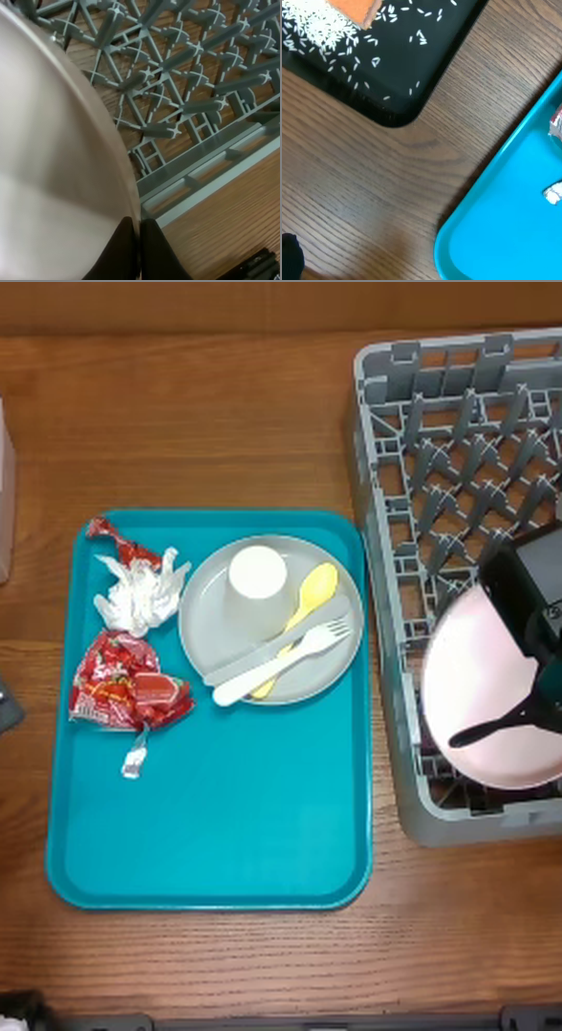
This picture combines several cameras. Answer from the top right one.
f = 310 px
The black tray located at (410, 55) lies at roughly 11.2 inches from the camera.
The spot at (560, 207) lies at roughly 11.6 inches from the camera.
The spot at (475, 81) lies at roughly 11.3 inches from the camera.
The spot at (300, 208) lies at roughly 12.4 inches from the camera.
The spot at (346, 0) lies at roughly 10.2 inches from the camera.
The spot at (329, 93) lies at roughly 11.5 inches from the camera.
